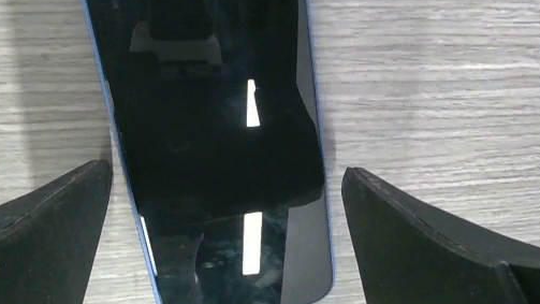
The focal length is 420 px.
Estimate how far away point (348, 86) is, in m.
0.156
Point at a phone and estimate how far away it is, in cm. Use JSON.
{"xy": [194, 8], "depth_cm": 13.7}
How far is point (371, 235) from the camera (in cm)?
11.7
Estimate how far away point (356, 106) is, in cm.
15.8
